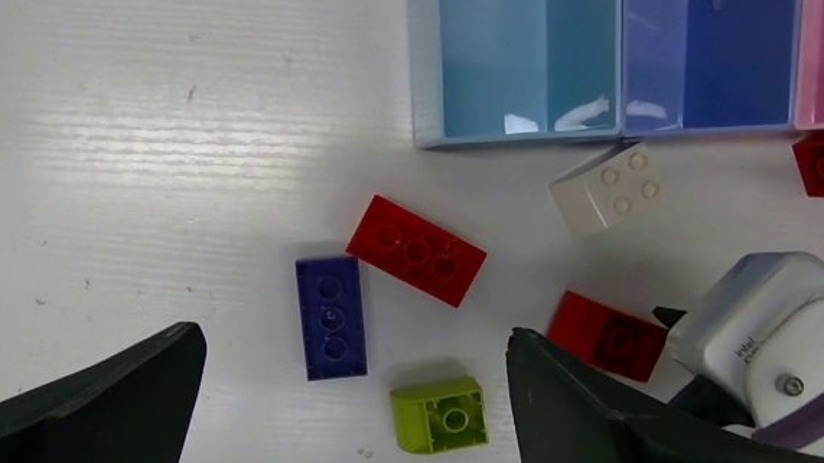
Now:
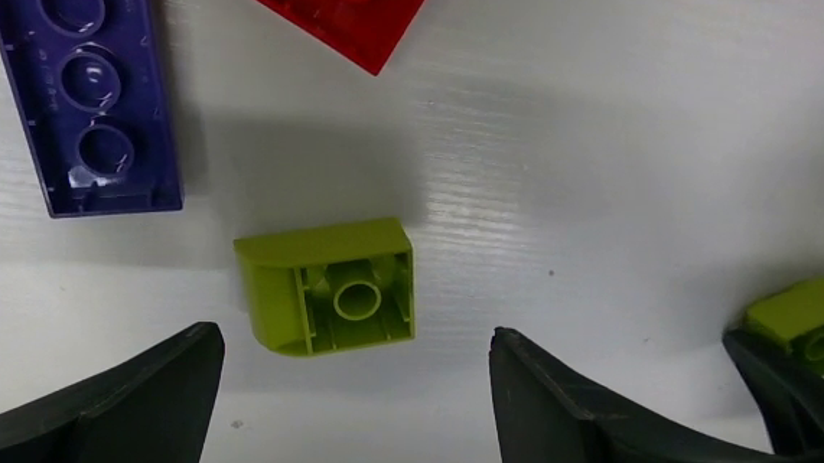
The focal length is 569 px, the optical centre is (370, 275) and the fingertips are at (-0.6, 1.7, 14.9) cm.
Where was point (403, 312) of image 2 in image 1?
[481, 426]
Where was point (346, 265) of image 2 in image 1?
[448, 400]
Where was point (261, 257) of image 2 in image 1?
[404, 398]
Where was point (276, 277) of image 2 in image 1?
[413, 407]
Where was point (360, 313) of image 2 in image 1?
[457, 428]
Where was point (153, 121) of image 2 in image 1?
[356, 334]
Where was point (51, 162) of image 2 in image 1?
[311, 355]
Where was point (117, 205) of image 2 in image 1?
[337, 373]
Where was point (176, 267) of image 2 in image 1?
[360, 410]
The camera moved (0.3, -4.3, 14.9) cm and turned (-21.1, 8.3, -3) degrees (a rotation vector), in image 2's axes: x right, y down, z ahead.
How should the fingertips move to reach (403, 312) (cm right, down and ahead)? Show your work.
Match in image 1: (481, 426)
Lens distortion: small
Without the rotation = (481, 426) rotated by (21.1, -8.3, 3) degrees = (392, 215)
Parallax in y = 215 - 312 = -97 px
Pixels from centre = 215 - 275 = -60 px
Depth = (focal length * move down - pixels from centre * move ahead) / parallax = (569 * (-4.3) - (-60) * 14.9) / (-97) = (-2446.7 - (-894)) / (-97) = -1552.7 / (-97) = 16.0 cm
Right of the camera = (x - centre x) * depth / focal length = (403 - 370) * 16.0 / 569 = 0.9 cm
Down from the camera = (y - centre y) * depth / focal length = (312 - 275) * 16.0 / 569 = 1.0 cm
Offset = (right, down, depth) - fingertips = (0.9, 1.0, 16.0) - (-0.6, 1.7, 14.9) = (1.5, -0.7, 1.1) cm
Would the fingertips close on that exact spot? maybe
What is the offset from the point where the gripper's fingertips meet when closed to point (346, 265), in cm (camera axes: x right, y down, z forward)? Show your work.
Match in image 1: (448, 400)
Lens distortion: small
Without the rotation = (448, 400) rotated by (21.1, -8.3, 3) degrees = (363, 189)
Parallax in y = 189 - 265 = -76 px
Pixels from centre = 189 - 275 = -86 px
Depth = (focal length * move down - pixels from centre * move ahead) / parallax = (569 * (-4.3) - (-86) * 14.9) / (-76) = (-2446.7 - (-1281.4)) / (-76) = -1165.3 / (-76) = 15.3 cm
Right of the camera = (x - centre x) * depth / focal length = (346 - 370) * 15.3 / 569 = -0.6 cm
Down from the camera = (y - centre y) * depth / focal length = (265 - 275) * 15.3 / 569 = -0.3 cm
Offset = (right, down, depth) - fingertips = (-0.6, -0.3, 15.3) - (-0.6, 1.7, 14.9) = (0.0, -2.0, 0.4) cm
Would the fingertips close on that exact spot? no
